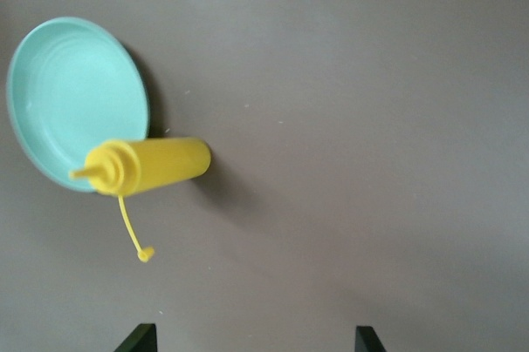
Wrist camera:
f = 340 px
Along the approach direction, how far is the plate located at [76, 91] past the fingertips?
282 mm or so.

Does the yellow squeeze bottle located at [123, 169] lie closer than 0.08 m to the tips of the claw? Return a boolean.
False

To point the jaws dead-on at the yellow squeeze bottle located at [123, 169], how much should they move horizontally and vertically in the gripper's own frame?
You'd move 113 mm left and 80 mm up.

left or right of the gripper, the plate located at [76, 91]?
From what I can see, left.

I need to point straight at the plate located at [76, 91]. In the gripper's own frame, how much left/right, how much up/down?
It's 244 mm left and 179 mm up in the gripper's frame.

